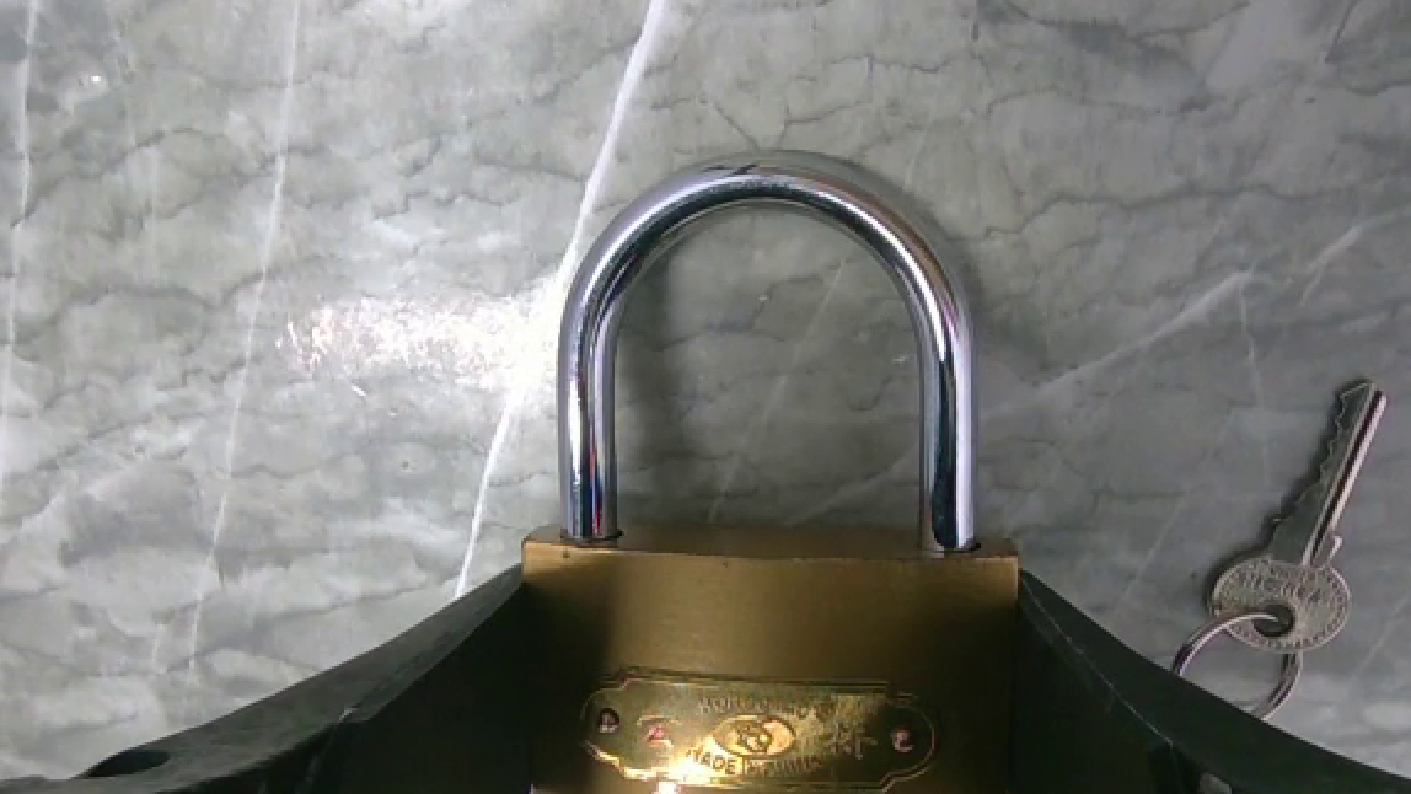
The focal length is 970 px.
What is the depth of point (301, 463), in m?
0.150
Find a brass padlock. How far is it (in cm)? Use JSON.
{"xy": [773, 709], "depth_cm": 12.1}
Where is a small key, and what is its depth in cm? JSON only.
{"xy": [1291, 581], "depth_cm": 14.6}
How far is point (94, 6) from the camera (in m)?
0.123
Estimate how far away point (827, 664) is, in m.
0.120
